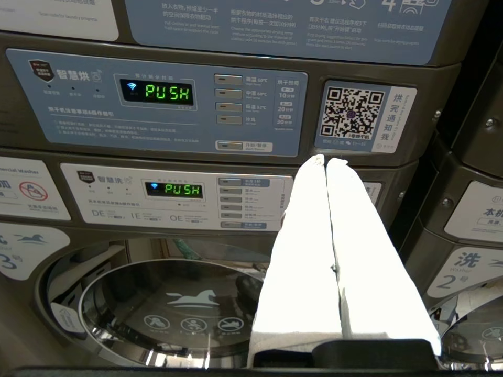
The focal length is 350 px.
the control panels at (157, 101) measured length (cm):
28
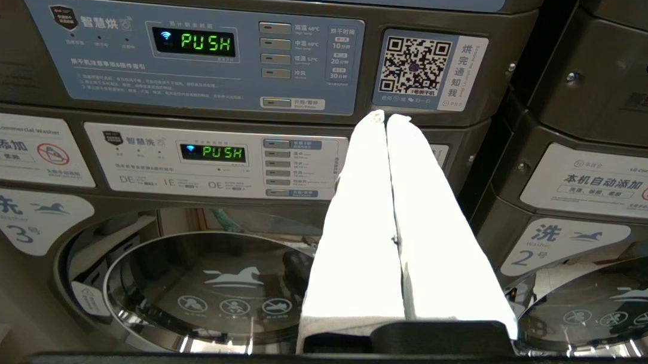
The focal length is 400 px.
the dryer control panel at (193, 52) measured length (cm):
28
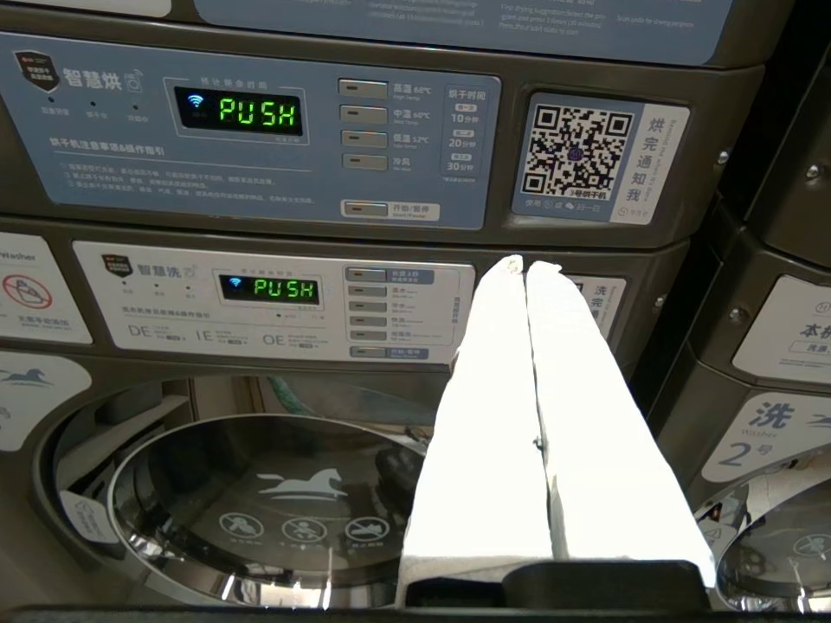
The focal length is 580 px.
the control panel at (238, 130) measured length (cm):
28
